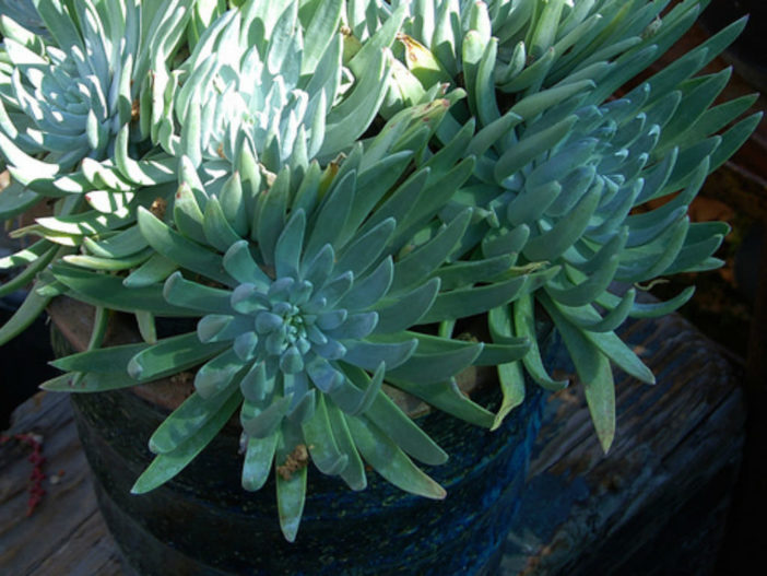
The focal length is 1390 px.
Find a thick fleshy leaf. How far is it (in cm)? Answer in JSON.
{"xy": [184, 450], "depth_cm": 64.8}
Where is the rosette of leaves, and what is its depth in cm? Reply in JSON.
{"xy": [311, 318], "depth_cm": 63.5}
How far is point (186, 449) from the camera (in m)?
0.65
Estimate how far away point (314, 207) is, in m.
0.65
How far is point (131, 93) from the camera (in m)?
0.68
